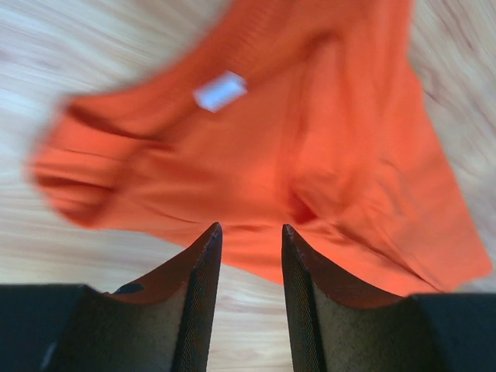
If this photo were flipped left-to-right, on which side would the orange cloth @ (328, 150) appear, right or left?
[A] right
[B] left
B
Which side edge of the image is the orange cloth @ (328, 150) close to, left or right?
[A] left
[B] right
B
